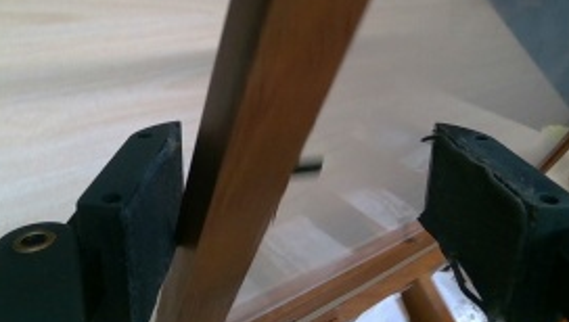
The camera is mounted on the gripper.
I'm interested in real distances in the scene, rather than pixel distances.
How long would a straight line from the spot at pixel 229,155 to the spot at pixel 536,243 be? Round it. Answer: Looks like 2 in.
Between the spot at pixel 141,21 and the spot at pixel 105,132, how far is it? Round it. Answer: Around 3 in.
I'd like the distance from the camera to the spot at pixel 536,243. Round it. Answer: The camera is 3 in from the spot at pixel 536,243.
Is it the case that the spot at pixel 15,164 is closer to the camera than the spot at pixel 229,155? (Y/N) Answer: N
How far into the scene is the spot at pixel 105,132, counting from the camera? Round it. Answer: Depth: 9 in.
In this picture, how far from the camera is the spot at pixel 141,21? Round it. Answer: 11 in.
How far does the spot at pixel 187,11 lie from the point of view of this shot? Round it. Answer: It's 12 in away.
